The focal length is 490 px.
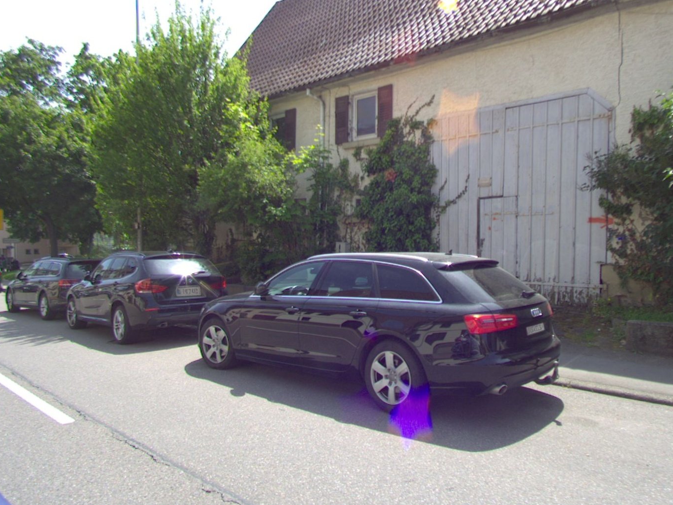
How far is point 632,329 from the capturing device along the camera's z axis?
21.8 feet

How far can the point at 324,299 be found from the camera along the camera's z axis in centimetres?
511

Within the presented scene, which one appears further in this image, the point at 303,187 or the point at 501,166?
the point at 303,187

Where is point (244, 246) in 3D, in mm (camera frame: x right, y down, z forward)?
(-2361, -155, 13071)

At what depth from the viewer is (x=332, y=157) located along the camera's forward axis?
41.7 ft

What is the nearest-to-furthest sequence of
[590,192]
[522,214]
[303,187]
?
[590,192], [522,214], [303,187]

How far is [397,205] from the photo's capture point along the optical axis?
11022 millimetres

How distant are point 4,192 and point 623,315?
4568 cm

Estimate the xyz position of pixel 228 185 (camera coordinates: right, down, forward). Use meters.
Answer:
(-2.30, -1.40, 10.89)

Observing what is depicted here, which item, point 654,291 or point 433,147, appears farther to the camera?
point 433,147

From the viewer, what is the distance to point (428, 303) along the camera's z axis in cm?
441

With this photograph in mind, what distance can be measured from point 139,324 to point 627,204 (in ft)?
26.8

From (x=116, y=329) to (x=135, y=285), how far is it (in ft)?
3.22

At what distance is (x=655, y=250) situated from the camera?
7591mm

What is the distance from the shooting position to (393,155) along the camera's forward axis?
11.2m

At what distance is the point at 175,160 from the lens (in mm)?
13300

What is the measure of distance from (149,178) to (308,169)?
4648 mm

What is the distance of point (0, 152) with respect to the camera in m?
34.0

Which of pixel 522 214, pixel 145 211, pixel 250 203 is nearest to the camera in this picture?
pixel 522 214

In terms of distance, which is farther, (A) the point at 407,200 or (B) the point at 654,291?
(A) the point at 407,200

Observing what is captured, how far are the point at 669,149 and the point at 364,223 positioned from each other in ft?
21.0

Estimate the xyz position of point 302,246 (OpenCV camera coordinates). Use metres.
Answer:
(-0.75, -0.14, 11.48)

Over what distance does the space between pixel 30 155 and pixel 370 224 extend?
27614 mm
